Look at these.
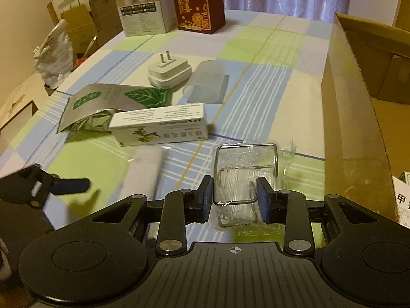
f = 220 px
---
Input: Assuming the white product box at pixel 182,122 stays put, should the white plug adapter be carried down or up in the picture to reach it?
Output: down
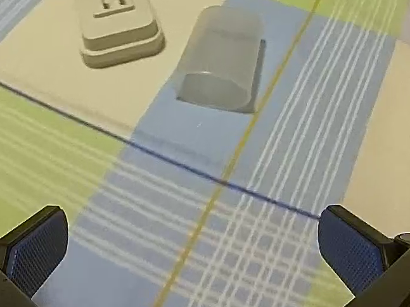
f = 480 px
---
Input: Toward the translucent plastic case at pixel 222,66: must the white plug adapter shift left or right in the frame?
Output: right
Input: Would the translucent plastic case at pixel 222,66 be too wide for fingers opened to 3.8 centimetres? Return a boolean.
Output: True
